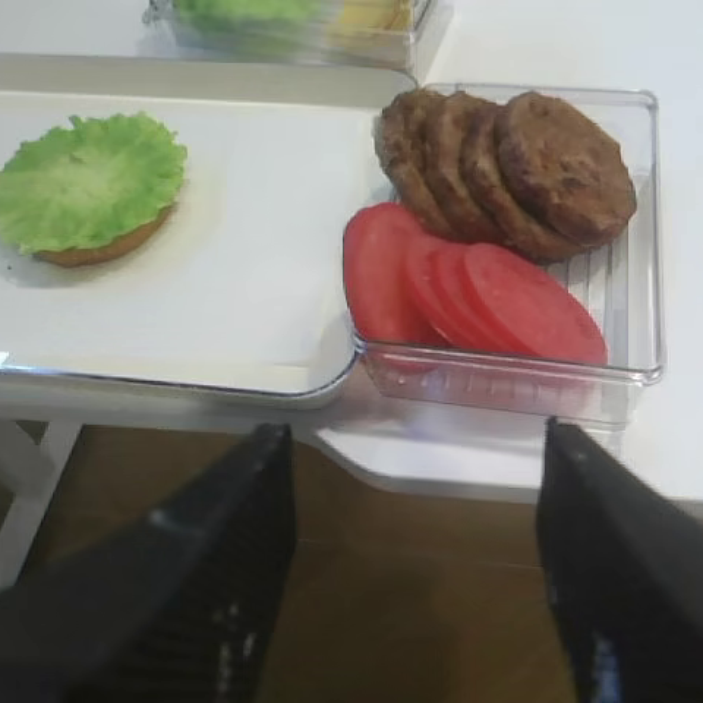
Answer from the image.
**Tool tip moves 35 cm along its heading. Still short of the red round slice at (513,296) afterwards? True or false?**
false

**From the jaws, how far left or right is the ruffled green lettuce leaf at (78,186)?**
Probably 19.7 cm left.

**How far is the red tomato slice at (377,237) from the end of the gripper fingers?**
Close to 21.2 cm.

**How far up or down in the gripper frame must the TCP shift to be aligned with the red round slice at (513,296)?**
Shift 4.0 cm down.

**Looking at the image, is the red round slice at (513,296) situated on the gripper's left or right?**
Going by the photo, right.

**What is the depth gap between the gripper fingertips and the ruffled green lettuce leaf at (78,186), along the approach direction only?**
32.1 cm.

